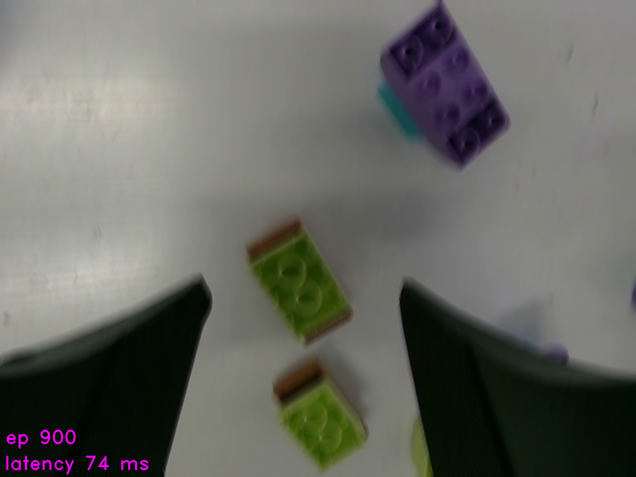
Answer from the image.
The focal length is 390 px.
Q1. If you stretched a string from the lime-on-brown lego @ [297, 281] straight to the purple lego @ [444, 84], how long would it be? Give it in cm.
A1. Around 10.9 cm.

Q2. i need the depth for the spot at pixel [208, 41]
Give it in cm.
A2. 17.6 cm or so.

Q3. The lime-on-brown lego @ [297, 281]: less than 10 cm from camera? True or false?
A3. False.

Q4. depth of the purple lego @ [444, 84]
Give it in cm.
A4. 16.6 cm from the camera.

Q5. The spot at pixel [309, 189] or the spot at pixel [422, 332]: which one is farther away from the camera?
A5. the spot at pixel [309, 189]

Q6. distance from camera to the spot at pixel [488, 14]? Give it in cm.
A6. The camera is 19.7 cm from the spot at pixel [488, 14].

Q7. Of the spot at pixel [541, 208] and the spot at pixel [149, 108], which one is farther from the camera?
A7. The spot at pixel [541, 208] is farther.

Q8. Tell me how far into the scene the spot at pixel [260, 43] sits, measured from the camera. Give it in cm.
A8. About 18.1 cm.

